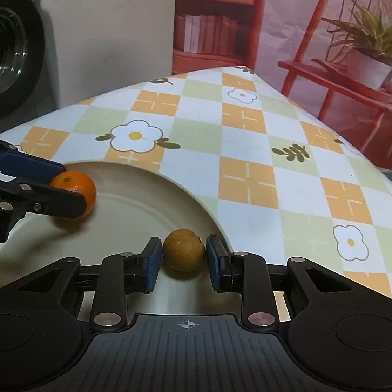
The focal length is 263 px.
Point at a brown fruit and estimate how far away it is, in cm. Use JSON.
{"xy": [184, 248], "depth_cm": 13.6}
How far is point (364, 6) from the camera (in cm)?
41.1
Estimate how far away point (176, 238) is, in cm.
14.0
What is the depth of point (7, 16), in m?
0.642
